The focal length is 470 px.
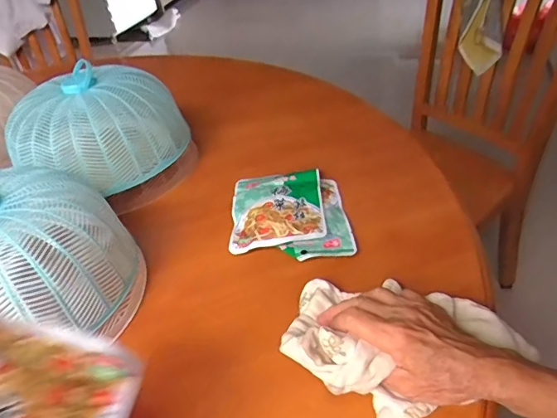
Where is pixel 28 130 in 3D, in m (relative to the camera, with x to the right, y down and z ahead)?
(-0.306, -0.096, 0.579)

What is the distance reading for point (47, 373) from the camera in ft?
0.893

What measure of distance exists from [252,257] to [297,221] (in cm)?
6.8

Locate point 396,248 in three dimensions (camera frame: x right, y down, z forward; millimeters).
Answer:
(130, 43, 519)

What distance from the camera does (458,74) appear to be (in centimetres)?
121.2

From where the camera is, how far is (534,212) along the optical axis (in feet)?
4.185

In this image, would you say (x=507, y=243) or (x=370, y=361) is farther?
(x=507, y=243)

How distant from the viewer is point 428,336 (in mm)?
360

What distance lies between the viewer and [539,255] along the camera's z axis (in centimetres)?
132.4

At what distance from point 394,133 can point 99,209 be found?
1.314ft

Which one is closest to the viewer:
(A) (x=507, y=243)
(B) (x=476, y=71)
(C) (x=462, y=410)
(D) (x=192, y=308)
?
(C) (x=462, y=410)

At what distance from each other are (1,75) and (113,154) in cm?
30.6

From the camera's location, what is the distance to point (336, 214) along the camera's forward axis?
56.0cm

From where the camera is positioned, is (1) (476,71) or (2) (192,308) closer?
(2) (192,308)

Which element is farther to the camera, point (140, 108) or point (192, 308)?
point (140, 108)

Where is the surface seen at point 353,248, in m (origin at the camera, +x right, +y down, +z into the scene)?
(0.081, 0.042, 0.509)

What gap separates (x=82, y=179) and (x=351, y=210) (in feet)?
1.080

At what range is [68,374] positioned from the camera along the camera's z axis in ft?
0.928

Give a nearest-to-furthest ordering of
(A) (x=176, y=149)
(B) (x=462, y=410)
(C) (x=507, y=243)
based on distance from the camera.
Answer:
(B) (x=462, y=410) < (A) (x=176, y=149) < (C) (x=507, y=243)

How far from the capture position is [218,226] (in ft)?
1.889

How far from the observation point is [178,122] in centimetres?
65.0

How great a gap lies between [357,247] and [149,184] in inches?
11.37

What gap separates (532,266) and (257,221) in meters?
1.105
